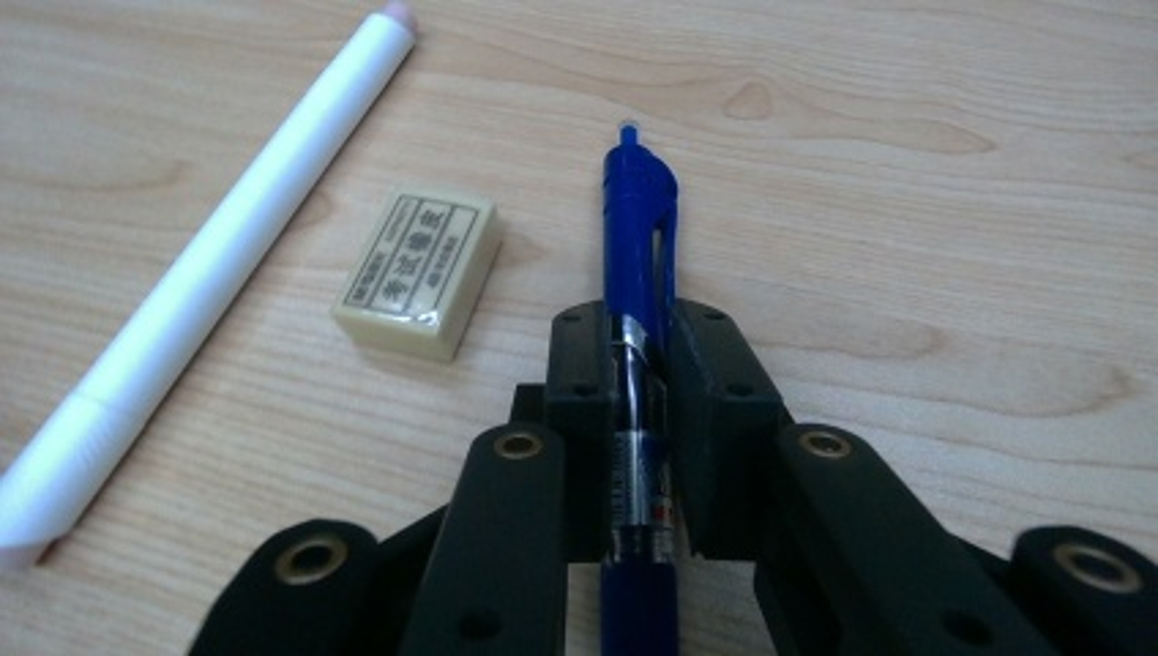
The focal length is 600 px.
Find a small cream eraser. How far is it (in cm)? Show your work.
Location: (419, 271)
Opposite edges: (387, 348), (453, 194)
Apparent size = √((453 - 387)² + (348 - 194)²) = 168 px
Real size ≈ 3.4 cm
Depth = focal length · real size / apparent size = 600 · 3.4 / 168 = 12.1 cm
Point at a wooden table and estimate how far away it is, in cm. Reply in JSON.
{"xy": [957, 206], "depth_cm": 13.2}
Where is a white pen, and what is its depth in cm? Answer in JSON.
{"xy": [217, 258], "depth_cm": 11.9}
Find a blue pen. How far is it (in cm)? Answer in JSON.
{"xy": [637, 233], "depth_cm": 10.5}
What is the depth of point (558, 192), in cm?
13.8
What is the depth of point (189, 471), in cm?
10.8
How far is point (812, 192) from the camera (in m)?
0.14
